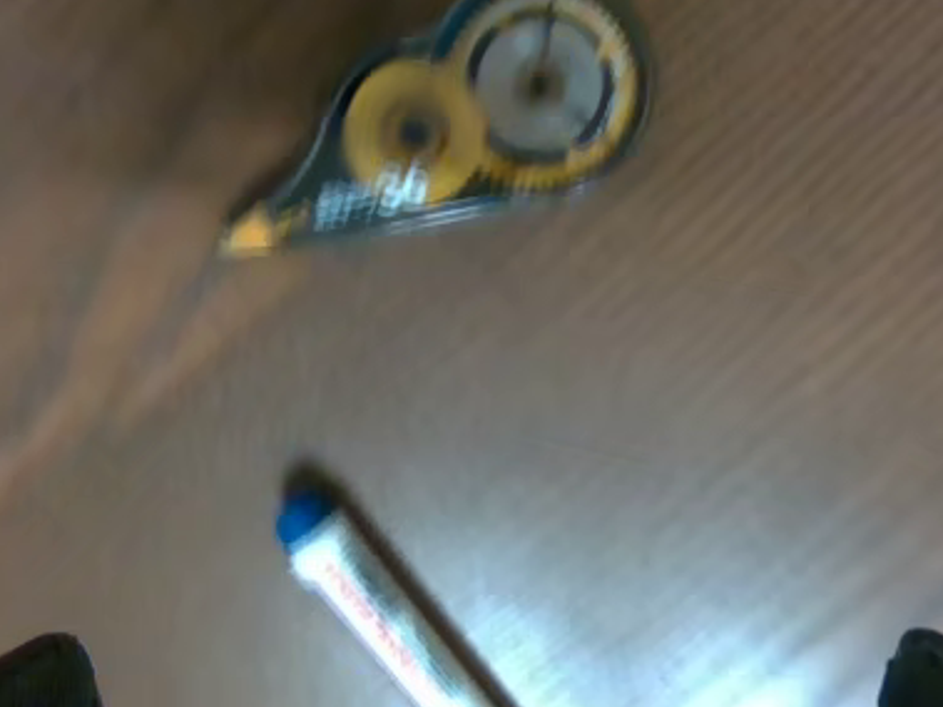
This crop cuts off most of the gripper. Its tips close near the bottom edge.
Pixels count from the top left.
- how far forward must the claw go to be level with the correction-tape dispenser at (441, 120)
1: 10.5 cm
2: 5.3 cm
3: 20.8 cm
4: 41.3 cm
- 1
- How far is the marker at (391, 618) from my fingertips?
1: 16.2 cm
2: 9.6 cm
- 2
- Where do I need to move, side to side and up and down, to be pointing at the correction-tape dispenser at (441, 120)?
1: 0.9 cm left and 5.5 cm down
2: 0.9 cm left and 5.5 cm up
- 2
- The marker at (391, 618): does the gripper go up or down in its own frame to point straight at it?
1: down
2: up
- 1
